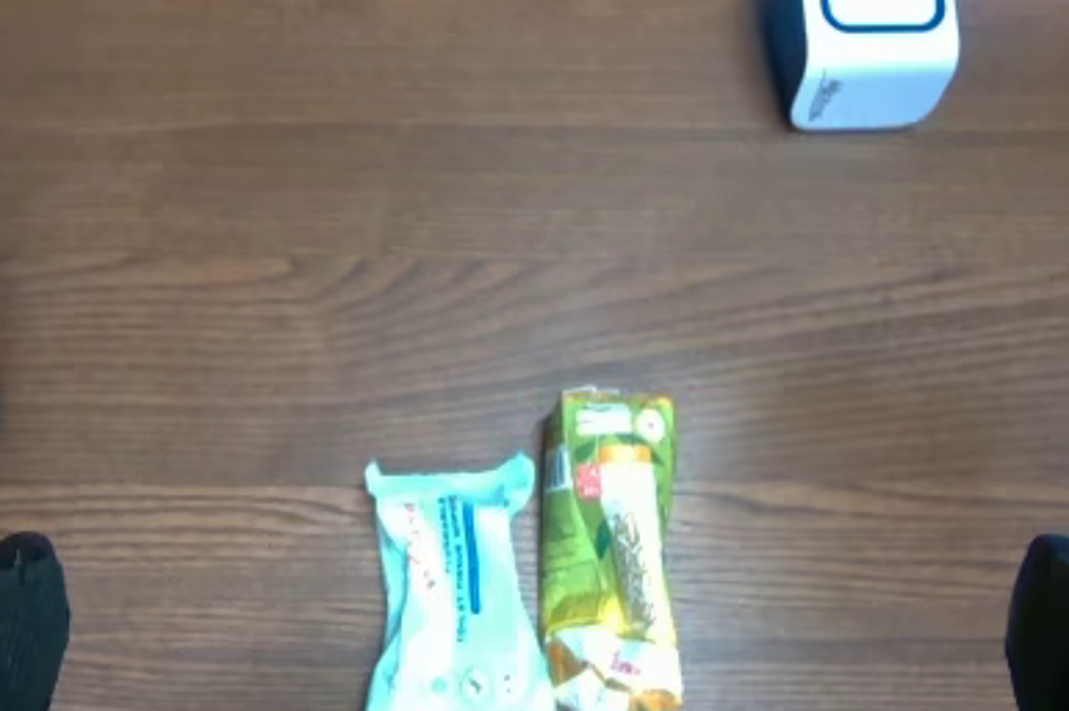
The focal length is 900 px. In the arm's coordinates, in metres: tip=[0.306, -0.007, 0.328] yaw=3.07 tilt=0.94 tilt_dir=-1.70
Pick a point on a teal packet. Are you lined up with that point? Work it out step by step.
Teal packet: pixel (458, 706)
Where the gripper would land if it went straight down: (458, 695)
Offset right in the picture ≈ 0.000 m
Offset up in the picture ≈ -0.004 m
Picture right, in the arm's axes = (cos(yaw), sin(yaw)) = (cos(3.07), sin(3.07)) = (-0.997, 0.072)
Picture up, in the arm's axes = (-sin(yaw), cos(yaw)) = (-0.072, -0.997)
Move = offset right × picture right + offset up × picture up = 0.000 × (-0.997, 0.072) + (-0.004) × (-0.072, -0.997) = (0.000, 0.004) m
Target = tip + move = (0.306, -0.007) + (0.000, 0.004) = (0.306, -0.003) m
Length of the move = √(0.000² + 0.004²) = 0.004 m
Lined up (within 0.02 m)? 0.004 < 0.02, so yes
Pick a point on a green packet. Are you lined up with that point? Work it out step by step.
Green packet: pixel (613, 430)
Where the gripper would land if it went straight down: (458, 695)
Offset right in the picture ≈ 0.065 m
Offset up in the picture ≈ 0.107 m
Picture right, in the arm's axes = (cos(yaw), sin(yaw)) = (cos(3.07), sin(3.07)) = (-0.997, 0.072)
Picture up, in the arm's axes = (-sin(yaw), cos(yaw)) = (-0.072, -0.997)
Move = offset right × picture right + offset up × picture up = 0.065 × (-0.997, 0.072) + 0.107 × (-0.072, -0.997) = (-0.073, -0.102) m
Target = tip + move = (0.306, -0.007) + (-0.073, -0.102) = (0.233, -0.109) m
Length of the move = √((-0.073)² + (-0.102)²) = 0.125 m
Lined up (within 0.02 m)? 0.125 ≥ 0.02, so no
